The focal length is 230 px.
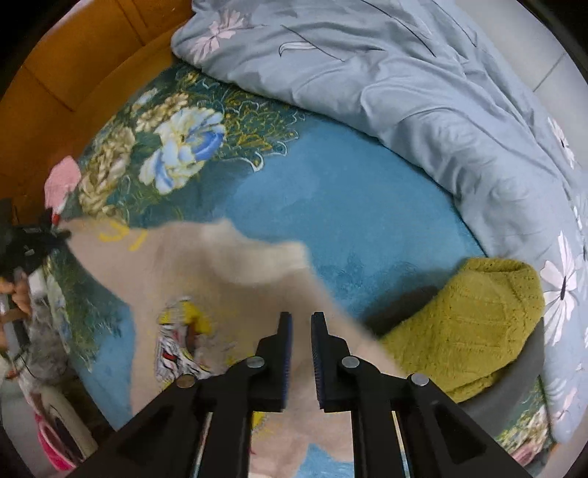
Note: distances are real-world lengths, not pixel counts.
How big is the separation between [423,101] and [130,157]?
0.560 metres

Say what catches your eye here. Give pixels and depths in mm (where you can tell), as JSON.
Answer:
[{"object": "mustard knit sweater", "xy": [474, 324], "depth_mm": 168}, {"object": "beige fuzzy sweater", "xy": [206, 294], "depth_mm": 253}, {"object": "dark grey garment", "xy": [515, 389]}, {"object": "light blue floral duvet", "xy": [422, 92], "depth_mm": 236}]

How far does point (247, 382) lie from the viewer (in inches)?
2.61

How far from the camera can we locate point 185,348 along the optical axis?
0.251 meters

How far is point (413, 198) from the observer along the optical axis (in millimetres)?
297

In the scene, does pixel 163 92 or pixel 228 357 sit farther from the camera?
pixel 163 92

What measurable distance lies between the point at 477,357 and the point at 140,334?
45.4cm

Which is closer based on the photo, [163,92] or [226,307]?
[226,307]

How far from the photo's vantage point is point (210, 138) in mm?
343

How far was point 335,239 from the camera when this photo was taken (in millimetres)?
299

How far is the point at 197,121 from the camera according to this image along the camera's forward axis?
352 millimetres

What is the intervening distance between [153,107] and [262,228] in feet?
1.457

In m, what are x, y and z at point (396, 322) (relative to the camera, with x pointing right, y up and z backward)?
(0.132, -0.087, -0.275)

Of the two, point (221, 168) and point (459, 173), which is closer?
point (459, 173)

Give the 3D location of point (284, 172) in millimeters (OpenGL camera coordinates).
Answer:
(-19, 125, -320)

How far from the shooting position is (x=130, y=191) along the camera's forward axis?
343mm

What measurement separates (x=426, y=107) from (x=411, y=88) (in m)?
0.046

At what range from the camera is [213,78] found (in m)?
0.367
